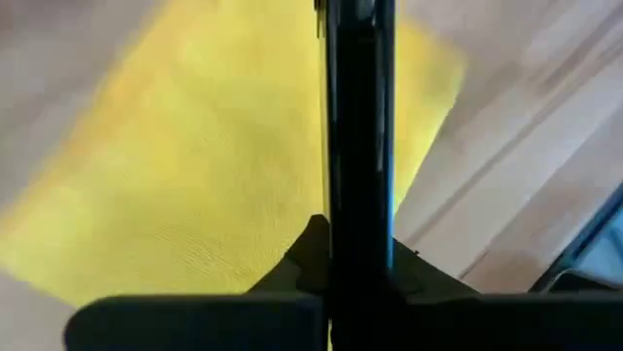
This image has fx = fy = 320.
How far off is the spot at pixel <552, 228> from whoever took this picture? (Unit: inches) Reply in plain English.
The spot at pixel <552, 228> sits 9.3 in from the camera.

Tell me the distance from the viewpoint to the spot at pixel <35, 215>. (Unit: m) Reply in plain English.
The z-distance from the camera to the spot at pixel <35, 215> is 0.143 m.

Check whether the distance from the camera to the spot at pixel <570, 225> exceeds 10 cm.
yes

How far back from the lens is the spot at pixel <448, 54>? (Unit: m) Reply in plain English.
Relative to the camera, the spot at pixel <448, 54> sits at a depth of 0.213 m.

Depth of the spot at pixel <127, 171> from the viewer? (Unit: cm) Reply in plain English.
From where the picture was taken, the spot at pixel <127, 171> is about 15.4 cm away.

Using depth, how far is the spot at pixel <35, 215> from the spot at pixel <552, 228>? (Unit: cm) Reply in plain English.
Measured point to point, the spot at pixel <35, 215> and the spot at pixel <552, 228> are 32.1 cm apart.

